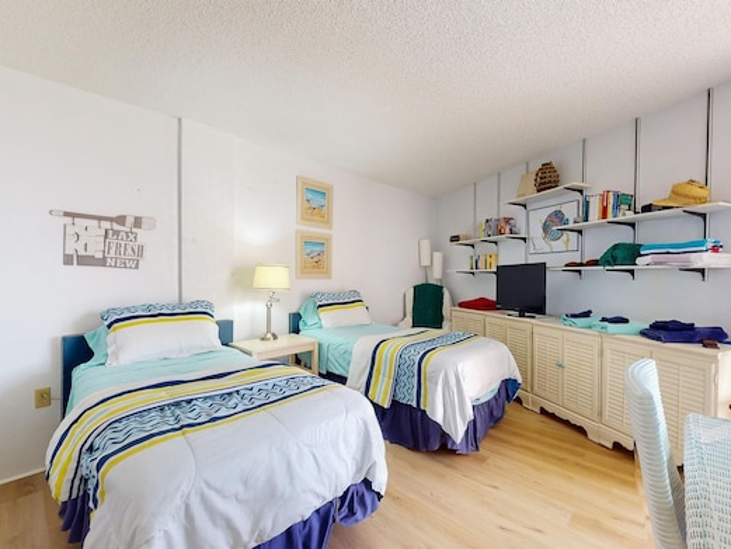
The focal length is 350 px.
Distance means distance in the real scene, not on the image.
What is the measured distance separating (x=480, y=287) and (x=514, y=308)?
0.93m

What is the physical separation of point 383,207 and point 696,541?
4.10 meters

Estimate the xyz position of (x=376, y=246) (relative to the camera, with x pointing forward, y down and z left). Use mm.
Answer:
(4421, -356, -161)

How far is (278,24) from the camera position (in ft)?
5.80

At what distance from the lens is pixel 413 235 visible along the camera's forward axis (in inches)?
190

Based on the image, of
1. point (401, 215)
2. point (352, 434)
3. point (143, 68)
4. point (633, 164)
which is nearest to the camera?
point (352, 434)

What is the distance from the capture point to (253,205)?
337 cm

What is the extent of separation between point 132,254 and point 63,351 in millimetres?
752

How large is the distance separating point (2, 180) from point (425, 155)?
3.13 m

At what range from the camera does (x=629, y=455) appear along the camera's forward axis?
2.27 meters

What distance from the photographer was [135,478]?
111cm

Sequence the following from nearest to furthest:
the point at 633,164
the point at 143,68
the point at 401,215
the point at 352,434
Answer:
the point at 352,434
the point at 143,68
the point at 633,164
the point at 401,215

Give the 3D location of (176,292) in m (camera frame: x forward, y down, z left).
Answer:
(2.89, 0.15, 1.51)

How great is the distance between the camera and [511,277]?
3.46 m

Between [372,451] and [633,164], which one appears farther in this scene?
[633,164]

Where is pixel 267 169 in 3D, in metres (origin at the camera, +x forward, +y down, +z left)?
(3.44, -1.02, 0.94)

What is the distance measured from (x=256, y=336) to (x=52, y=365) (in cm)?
140

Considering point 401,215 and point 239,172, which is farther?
point 401,215

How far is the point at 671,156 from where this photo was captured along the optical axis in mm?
2457

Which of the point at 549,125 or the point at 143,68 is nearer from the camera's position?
the point at 143,68

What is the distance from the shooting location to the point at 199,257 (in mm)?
2994

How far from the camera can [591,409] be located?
2.49m

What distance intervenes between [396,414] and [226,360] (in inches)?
49.4
